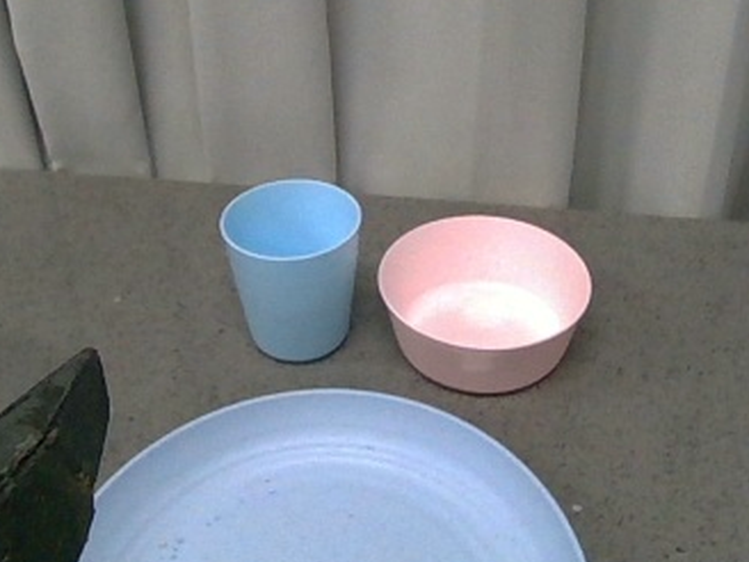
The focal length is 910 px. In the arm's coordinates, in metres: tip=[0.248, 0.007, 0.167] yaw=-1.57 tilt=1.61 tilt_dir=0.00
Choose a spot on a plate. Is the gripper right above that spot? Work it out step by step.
Plate: at (339, 558)
Where the gripper would land: below the image
Error right in the image ≈ -0.037 m
Error up in the image ≈ 0.195 m
Image right, in the arm's axes = (cos(yaw), sin(yaw)) = (cos(-1.57), sin(-1.57)) = (0.001, -1.000)
Image up, in the arm's axes = (-sin(yaw), cos(yaw)) = (1.000, 0.001)
Move = error right × image right + error up × image up = -0.037 × (0.001, -1.000) + 0.195 × (1.000, 0.001) = (0.195, 0.037) m
New position = tip + move = (0.248, 0.007) + (0.195, 0.037) = (0.443, 0.044) m
Length of the move = √(0.195² + 0.037²) = 0.198 m
Lined up (within 0.02 m)? 0.198 ≥ 0.02, so no
